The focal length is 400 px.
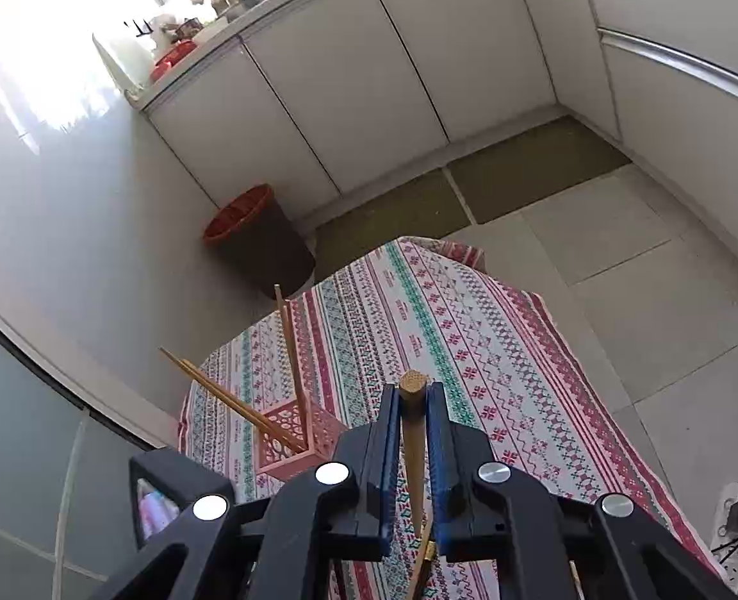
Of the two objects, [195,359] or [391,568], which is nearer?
[391,568]

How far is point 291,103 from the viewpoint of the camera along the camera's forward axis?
109.2 centimetres

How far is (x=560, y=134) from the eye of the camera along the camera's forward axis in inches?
43.60

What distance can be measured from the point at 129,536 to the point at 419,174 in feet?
4.24

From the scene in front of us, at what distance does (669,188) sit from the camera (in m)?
0.73

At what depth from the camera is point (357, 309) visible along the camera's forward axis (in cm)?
60.7

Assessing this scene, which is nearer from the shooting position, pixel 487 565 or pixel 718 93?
pixel 487 565

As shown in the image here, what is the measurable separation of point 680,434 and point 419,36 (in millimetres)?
1169

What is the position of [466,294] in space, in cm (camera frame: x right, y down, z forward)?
(13.1, -0.7, 52.5)

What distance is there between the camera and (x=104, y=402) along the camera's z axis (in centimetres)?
53.7

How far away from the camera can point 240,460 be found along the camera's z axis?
531 millimetres

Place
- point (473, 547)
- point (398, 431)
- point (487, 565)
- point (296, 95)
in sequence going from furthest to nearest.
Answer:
point (296, 95) > point (487, 565) > point (398, 431) > point (473, 547)

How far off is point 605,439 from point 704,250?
614 mm

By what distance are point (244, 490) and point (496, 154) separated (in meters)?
1.20

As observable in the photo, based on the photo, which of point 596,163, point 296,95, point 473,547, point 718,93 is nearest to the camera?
point 473,547

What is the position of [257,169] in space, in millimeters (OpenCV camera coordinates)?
(-381, -432, 1238)

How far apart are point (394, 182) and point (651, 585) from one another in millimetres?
1359

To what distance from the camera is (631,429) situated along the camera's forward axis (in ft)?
1.68

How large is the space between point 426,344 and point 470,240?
570 millimetres

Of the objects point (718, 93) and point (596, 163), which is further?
point (596, 163)

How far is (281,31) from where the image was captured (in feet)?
3.06

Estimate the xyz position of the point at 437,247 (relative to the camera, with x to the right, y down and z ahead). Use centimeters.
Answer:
(11.6, -8.9, 66.3)

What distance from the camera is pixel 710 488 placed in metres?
0.37
